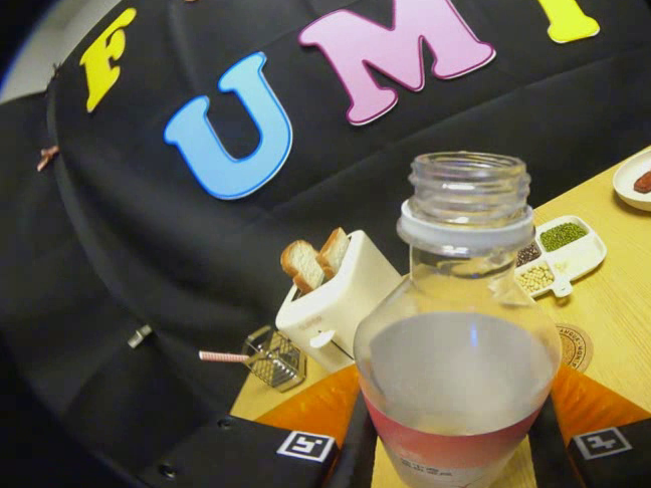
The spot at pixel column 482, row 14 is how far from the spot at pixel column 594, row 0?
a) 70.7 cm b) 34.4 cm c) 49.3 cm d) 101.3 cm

b

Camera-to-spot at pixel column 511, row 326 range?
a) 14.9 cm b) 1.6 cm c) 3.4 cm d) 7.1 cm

d

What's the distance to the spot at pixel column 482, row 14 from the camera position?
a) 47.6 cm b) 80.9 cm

a

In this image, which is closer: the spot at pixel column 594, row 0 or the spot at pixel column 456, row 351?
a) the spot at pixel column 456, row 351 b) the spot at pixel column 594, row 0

a

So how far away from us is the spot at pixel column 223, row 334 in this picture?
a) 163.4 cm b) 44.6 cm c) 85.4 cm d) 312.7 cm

c

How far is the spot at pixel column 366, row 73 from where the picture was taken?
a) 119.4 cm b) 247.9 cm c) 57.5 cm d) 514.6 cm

c

